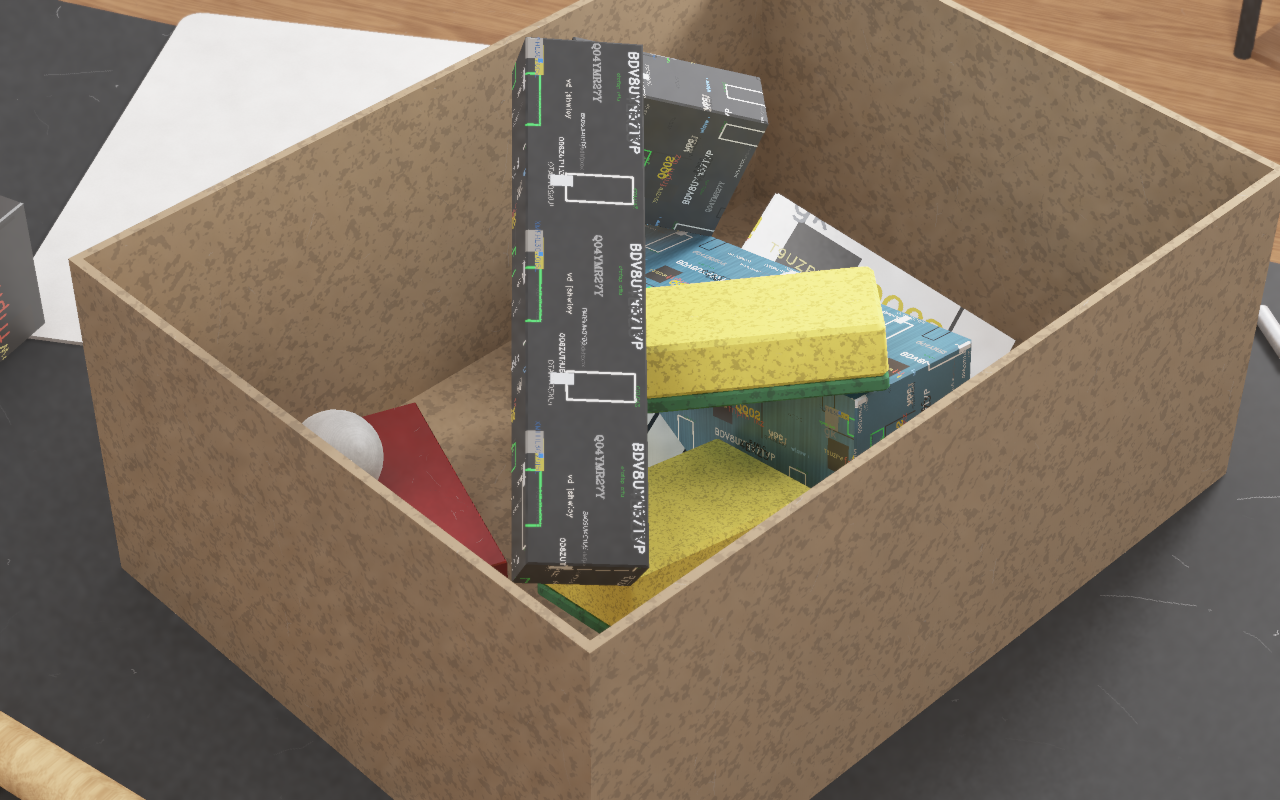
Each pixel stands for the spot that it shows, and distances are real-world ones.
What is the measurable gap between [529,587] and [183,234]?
8.40 inches

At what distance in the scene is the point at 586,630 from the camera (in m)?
1.10

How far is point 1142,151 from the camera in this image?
1123mm

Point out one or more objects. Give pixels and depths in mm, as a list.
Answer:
- sponge [765, 340]: 994 mm

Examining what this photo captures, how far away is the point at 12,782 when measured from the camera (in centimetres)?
101.6

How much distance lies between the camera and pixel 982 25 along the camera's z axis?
3.802 ft

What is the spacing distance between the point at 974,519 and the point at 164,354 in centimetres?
32.3

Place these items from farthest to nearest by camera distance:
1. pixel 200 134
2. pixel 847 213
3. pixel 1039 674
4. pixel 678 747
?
pixel 200 134, pixel 847 213, pixel 1039 674, pixel 678 747

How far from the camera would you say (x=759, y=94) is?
110.8 centimetres

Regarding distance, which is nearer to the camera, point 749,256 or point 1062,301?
point 749,256

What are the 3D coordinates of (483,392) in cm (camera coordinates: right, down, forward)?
(-7.4, -0.4, 121.9)

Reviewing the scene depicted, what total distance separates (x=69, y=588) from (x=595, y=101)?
1.094 feet

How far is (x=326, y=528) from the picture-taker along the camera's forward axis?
96.2cm

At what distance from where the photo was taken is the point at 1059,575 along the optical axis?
110.4 centimetres

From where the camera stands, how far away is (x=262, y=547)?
1.01m

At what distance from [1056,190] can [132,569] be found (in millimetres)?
446

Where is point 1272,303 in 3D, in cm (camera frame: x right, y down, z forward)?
(31.3, -4.8, 127.9)

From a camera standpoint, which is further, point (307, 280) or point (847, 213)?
point (847, 213)
